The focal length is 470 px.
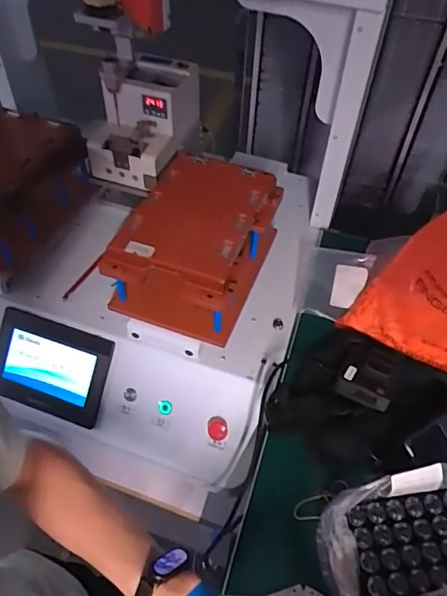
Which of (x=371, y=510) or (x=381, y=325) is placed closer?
(x=371, y=510)

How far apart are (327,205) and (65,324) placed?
1.654ft

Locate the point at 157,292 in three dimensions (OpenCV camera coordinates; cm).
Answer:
(-9.1, -0.8, 65.2)

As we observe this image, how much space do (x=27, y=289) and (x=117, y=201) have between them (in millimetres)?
254

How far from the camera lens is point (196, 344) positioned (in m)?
0.70

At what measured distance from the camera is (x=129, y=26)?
61.8cm

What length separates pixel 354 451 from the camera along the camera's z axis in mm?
588

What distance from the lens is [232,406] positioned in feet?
2.30

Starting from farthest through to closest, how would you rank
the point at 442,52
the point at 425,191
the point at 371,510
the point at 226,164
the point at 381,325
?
the point at 425,191, the point at 442,52, the point at 226,164, the point at 381,325, the point at 371,510

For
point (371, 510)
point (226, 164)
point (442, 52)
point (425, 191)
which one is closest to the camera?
point (371, 510)

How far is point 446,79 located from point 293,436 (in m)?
1.14

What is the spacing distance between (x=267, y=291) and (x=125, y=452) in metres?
0.35

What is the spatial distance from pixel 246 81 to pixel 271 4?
2100 mm

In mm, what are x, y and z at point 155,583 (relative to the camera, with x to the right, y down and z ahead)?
(-58, 246, 406)

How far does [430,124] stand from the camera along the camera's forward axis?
53.65 inches

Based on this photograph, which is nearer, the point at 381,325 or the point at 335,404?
the point at 335,404

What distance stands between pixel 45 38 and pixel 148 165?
0.32 m

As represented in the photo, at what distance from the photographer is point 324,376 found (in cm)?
65.2

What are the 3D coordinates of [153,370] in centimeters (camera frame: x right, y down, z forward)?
(-10.8, 11.1, 72.3)

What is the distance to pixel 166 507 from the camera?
2.530ft

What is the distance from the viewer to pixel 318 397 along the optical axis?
0.62 meters

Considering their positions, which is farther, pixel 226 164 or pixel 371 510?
pixel 226 164

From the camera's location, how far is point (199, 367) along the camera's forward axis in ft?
2.32
